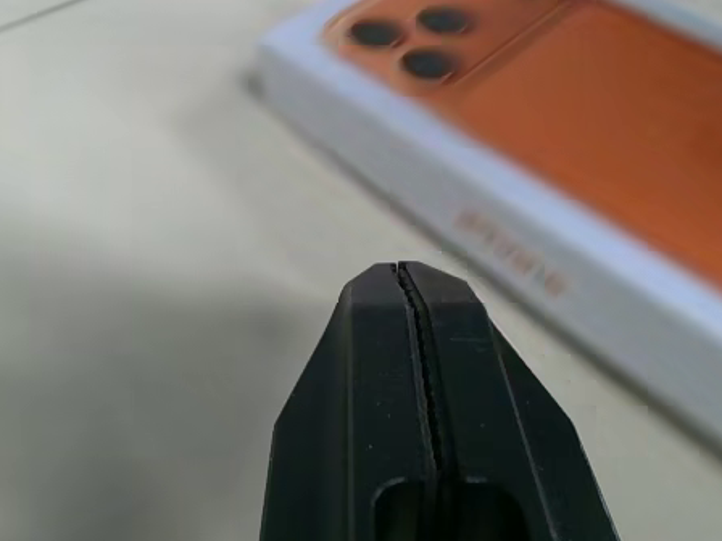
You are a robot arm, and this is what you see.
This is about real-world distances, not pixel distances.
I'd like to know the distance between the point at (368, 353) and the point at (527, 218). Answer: ~7.9cm
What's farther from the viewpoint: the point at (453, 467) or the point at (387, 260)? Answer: That would be the point at (387, 260).
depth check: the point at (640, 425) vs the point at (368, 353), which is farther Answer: The point at (640, 425) is the more distant one.
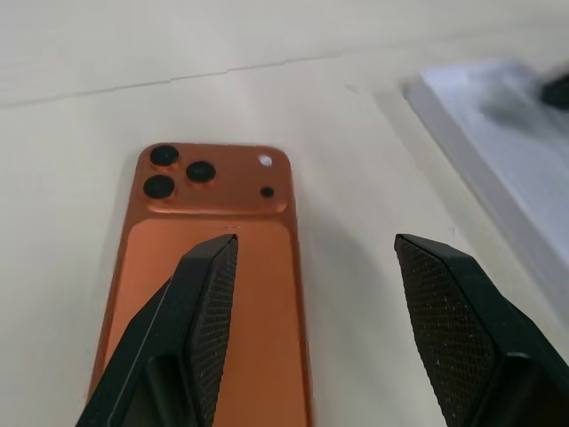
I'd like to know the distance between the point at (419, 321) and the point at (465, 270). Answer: ~2.2cm
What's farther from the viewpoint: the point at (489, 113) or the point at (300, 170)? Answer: That would be the point at (489, 113).
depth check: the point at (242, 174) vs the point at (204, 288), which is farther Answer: The point at (242, 174) is the more distant one.
